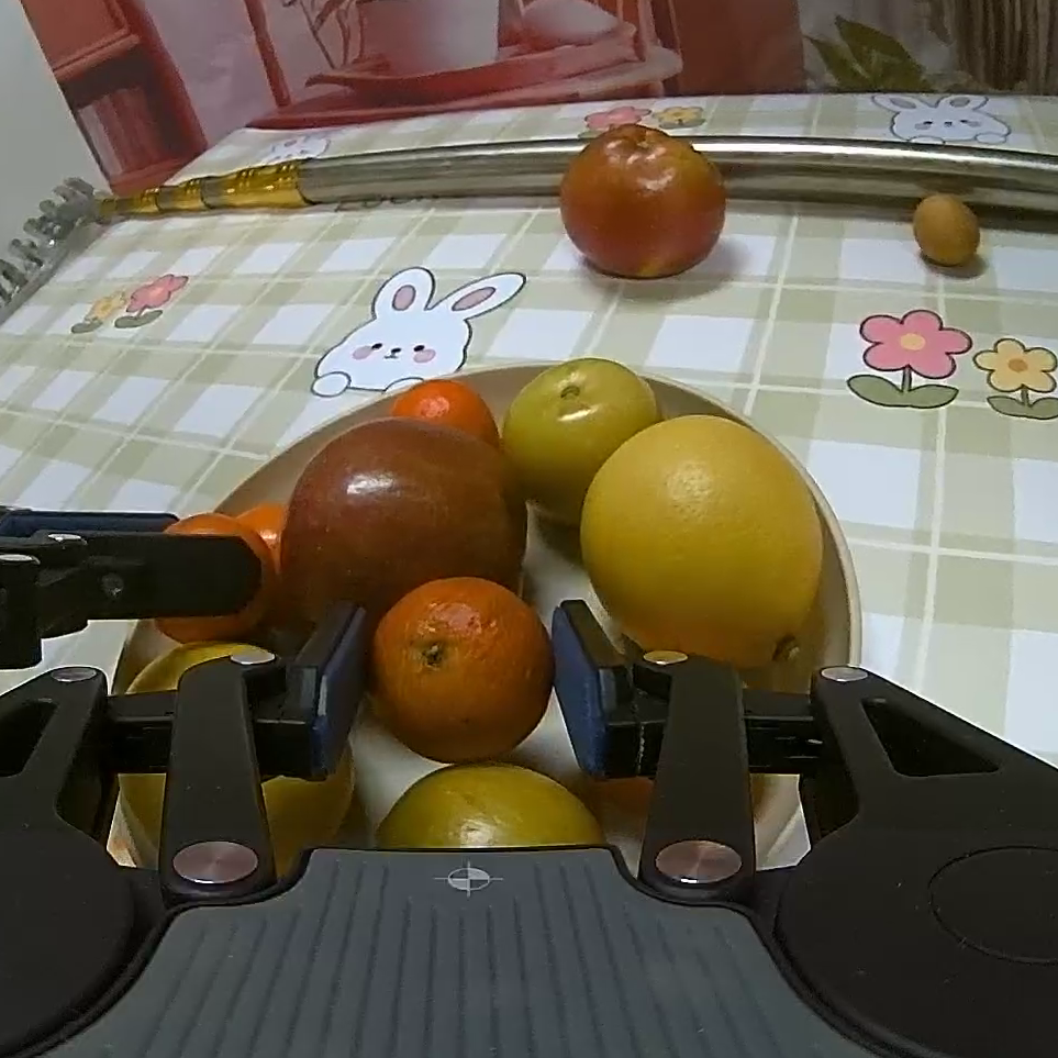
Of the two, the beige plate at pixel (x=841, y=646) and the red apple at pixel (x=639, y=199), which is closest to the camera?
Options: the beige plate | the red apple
the beige plate
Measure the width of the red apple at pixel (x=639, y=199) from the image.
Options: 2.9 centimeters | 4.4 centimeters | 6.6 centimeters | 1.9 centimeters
6.6 centimeters
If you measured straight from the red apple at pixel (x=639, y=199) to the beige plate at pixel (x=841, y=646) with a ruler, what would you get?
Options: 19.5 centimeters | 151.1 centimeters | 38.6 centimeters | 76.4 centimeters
19.5 centimeters
